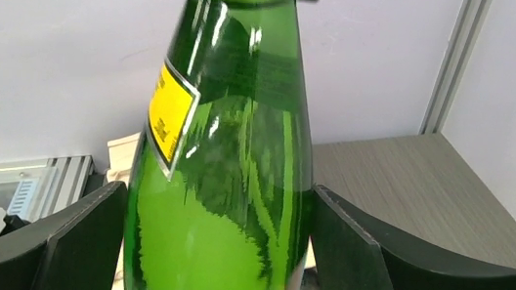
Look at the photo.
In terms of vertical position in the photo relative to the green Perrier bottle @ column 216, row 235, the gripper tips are further up.
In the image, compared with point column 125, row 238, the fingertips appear higher.
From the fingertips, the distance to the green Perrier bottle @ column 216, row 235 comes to 3.4 centimetres.
